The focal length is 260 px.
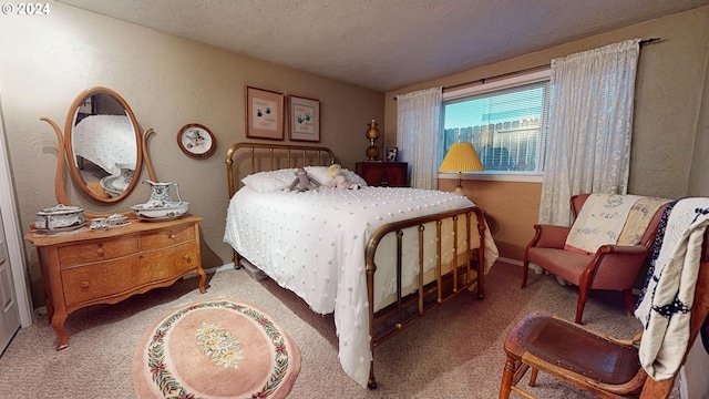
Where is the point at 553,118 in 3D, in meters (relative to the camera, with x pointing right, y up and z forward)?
(2.07, 0.85, 2.68)

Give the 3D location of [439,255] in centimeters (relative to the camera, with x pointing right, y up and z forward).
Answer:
(57, -38, 173)

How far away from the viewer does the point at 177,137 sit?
2.52m

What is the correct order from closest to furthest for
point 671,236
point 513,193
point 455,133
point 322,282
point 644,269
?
1. point 671,236
2. point 322,282
3. point 644,269
4. point 513,193
5. point 455,133

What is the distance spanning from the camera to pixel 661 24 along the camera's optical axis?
213 centimetres

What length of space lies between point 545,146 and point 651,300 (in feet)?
8.14

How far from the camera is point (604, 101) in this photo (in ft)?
7.81

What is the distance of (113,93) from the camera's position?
2.17 metres

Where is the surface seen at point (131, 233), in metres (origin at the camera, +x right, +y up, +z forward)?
(-1.60, -0.24, 1.84)

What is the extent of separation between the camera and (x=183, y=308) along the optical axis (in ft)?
6.82

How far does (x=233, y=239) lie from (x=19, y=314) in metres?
1.46

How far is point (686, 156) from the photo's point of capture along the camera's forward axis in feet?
6.91

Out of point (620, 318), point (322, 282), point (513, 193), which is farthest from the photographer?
point (513, 193)

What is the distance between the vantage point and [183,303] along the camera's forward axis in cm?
218

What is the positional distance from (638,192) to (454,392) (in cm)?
255

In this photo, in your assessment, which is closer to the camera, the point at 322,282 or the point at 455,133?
the point at 322,282

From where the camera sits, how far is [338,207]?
5.40 ft

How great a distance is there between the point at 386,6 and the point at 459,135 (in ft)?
6.95

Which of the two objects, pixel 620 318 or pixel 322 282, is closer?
pixel 322 282

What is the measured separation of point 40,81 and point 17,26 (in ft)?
1.19

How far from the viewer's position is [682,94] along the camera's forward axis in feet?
6.87

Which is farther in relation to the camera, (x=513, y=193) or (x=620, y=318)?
(x=513, y=193)

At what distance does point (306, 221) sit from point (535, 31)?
267cm
